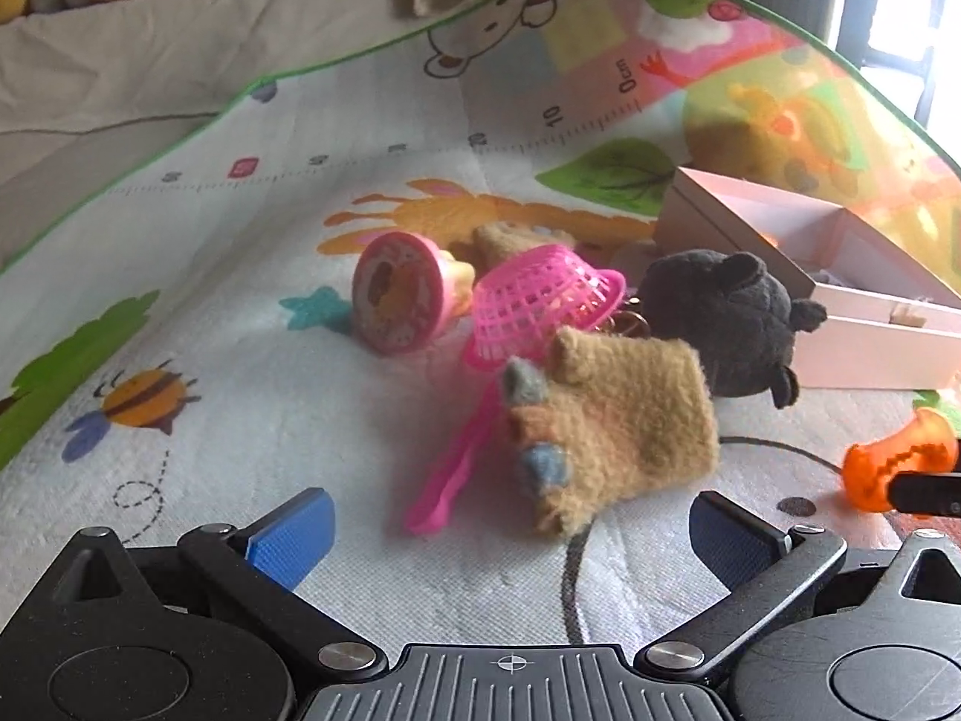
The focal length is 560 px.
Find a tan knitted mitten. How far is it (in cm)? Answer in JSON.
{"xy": [612, 427], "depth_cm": 20.1}
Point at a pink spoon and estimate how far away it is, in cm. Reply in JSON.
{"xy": [455, 464], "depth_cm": 19.7}
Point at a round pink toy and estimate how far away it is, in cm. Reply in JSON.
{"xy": [401, 296], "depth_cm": 24.3}
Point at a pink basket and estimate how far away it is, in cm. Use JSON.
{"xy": [546, 300], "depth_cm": 21.9}
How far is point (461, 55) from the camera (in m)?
0.70
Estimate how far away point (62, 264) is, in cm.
43.5
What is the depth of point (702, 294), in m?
0.23
